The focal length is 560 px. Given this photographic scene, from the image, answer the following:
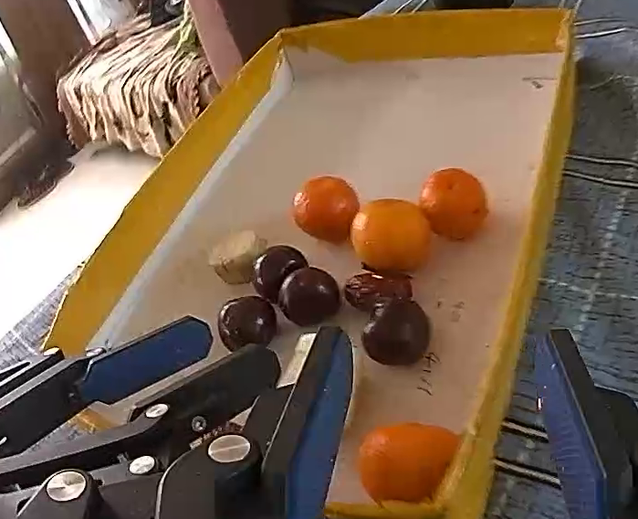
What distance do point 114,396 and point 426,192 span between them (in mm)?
166

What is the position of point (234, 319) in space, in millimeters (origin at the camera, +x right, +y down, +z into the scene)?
(-40, 28, 259)

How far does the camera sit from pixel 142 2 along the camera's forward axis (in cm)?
284.4

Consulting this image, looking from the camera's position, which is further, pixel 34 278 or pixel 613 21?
pixel 34 278

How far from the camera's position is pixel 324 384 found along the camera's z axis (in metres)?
0.102

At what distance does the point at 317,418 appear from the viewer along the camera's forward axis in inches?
3.74

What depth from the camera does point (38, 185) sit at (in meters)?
2.597

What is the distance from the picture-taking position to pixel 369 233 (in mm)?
251

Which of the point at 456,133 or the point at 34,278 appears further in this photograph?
the point at 34,278

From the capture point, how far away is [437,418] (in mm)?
209

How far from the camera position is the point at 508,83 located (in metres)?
0.339

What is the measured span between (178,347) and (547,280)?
15.8 centimetres

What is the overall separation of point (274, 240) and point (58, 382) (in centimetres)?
15.6

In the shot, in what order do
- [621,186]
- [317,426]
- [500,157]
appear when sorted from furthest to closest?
[500,157] > [621,186] > [317,426]

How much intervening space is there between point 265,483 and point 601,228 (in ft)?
0.697

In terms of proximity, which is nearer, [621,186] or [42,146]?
[621,186]

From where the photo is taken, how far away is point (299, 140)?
376mm

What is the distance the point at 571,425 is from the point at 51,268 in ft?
7.234

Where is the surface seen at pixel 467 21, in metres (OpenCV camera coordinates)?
(0.097, -0.161, 0.346)

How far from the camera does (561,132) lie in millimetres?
260

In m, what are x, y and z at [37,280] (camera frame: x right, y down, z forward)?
(-1.100, 0.104, 1.990)

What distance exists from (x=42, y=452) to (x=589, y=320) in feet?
0.670

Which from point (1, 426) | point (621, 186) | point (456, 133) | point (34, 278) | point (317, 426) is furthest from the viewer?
point (34, 278)
